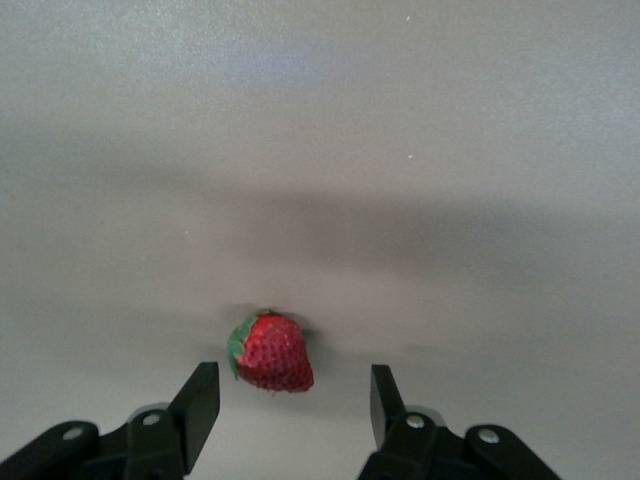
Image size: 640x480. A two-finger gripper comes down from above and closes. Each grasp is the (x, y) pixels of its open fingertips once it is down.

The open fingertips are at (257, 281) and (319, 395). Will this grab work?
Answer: Yes

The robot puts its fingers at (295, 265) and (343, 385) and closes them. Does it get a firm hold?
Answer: No

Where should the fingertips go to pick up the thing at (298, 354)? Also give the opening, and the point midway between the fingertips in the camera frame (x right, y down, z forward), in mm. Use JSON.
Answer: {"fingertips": [[265, 402], [303, 278]], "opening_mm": 66, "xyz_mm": [-17, 46, 175]}

